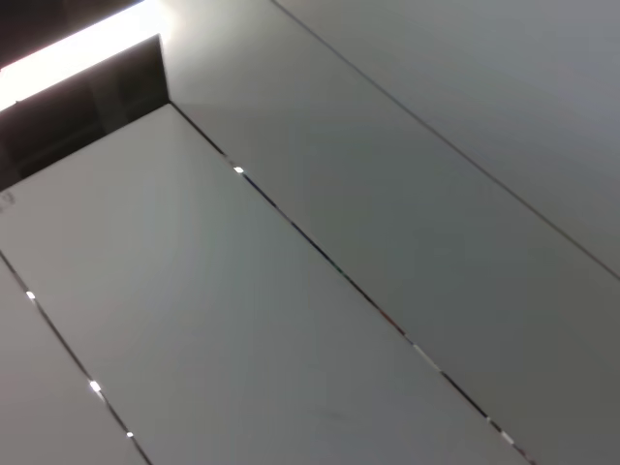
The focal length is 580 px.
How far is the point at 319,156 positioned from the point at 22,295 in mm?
519

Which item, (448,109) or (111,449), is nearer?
(448,109)

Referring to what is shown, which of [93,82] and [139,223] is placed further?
[93,82]

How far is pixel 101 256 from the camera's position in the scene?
977mm

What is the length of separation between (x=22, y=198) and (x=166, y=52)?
0.36 metres

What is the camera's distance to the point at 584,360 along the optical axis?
63.7 cm

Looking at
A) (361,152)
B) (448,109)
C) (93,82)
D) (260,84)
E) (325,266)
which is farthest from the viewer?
(93,82)

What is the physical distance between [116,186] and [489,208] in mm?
695

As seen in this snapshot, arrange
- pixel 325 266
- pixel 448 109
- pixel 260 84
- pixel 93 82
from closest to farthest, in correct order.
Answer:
1. pixel 448 109
2. pixel 260 84
3. pixel 325 266
4. pixel 93 82

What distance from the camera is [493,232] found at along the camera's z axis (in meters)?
0.64

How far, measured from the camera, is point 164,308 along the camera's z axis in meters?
0.93

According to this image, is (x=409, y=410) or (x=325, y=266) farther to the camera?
(x=325, y=266)

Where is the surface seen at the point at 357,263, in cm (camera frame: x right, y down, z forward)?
(6.5, 4.6, 92.2)

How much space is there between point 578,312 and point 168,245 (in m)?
0.65

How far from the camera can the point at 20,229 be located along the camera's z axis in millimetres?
998

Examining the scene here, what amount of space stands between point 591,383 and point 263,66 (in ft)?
1.88

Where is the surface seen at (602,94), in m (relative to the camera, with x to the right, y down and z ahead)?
(0.218, -0.106, 0.452)

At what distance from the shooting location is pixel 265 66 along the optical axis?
820 mm

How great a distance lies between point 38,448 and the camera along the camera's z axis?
807 mm

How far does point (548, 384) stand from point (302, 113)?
0.47 metres

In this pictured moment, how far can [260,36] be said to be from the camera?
0.79 m

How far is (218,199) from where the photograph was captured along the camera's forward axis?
105.3 cm

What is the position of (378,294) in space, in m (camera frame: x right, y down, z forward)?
(0.097, 0.095, 0.924)
